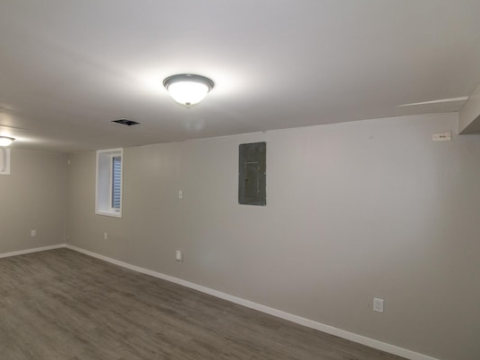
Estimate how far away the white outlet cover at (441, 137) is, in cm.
240.8
